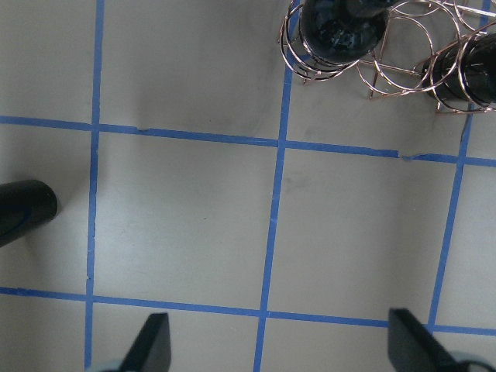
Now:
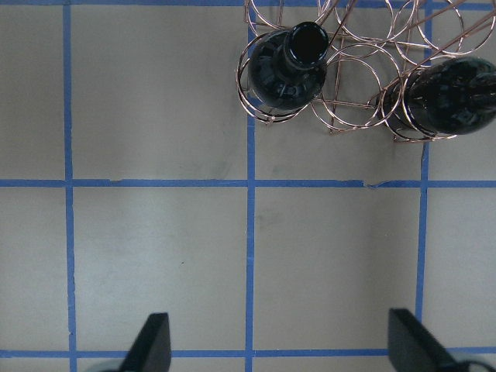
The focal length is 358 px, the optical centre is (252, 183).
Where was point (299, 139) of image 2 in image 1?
[336, 102]
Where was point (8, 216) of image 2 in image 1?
[32, 156]
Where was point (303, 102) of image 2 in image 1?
[354, 57]
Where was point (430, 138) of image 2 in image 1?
[482, 109]
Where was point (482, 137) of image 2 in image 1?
out of view
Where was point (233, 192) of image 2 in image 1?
[262, 151]
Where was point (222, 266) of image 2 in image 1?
[245, 225]
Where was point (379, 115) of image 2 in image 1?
[425, 83]
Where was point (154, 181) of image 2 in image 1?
[182, 133]
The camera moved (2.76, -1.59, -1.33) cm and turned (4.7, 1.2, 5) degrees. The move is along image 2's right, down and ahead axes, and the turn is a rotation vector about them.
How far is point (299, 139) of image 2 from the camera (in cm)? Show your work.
In image 1: (336, 102)
Lens distortion: small
Corrected for the turn = (336, 102) rotated by (-4.7, -1.2, -5) degrees = (321, 126)
Shift in x = 321 - 299 = 22 px
Pixels from centre = 321 - 252 = 69 px
Depth = (focal length * move right - pixels from centre * move ahead) / shift = (358 * 2.76 - 69 * (-1.33)) / 22 = (988.08 - (-91.77)) / 22 = 1079.85 / 22 = 49.1 cm
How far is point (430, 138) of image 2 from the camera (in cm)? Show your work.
In image 1: (482, 109)
Lens distortion: small
Corrected for the turn = (482, 109) rotated by (-4.7, -1.2, -5) degrees = (462, 121)
Shift in x = 462 - 430 = 32 px
Pixels from centre = 462 - 252 = 210 px
Depth = (focal length * move right - pixels from centre * move ahead) / shift = (358 * 2.76 - 210 * (-1.33)) / 32 = (988.08 - (-279.3)) / 32 = 1267.38 / 32 = 39.6 cm
